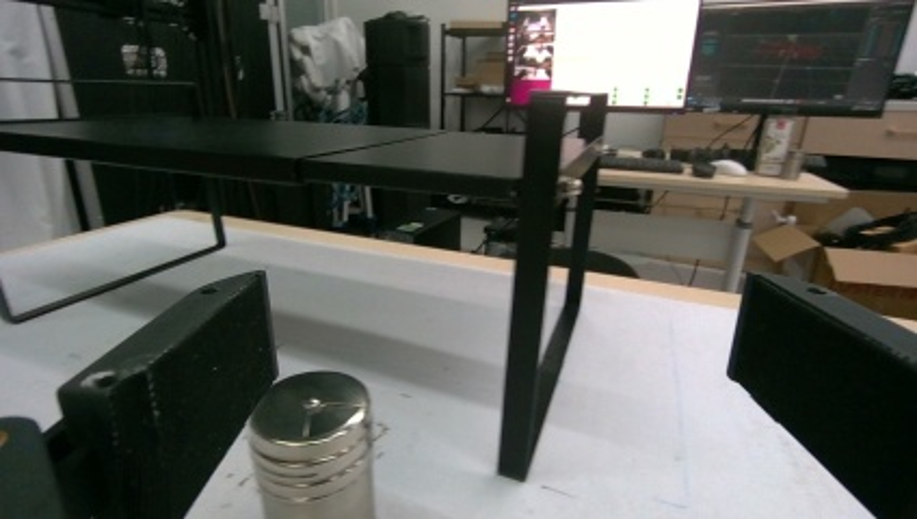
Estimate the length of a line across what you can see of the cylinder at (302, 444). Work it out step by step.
Actual size ≈ 3.9 cm
Endpoints: (249, 444), (373, 444)
Apparent size = 373 - 249 = 124 px
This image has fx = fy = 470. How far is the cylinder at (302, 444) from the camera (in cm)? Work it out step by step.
Distance = focal length * actual size / apparent size = 470 * 3.9 / 124 = 14.8 cm
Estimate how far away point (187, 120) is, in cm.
45.5
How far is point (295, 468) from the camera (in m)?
0.144
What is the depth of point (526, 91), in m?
1.642
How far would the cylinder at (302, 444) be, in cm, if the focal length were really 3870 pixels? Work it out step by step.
Distance = focal length * actual size / apparent size = 3870 * 3.9 / 124 = 121.7 cm
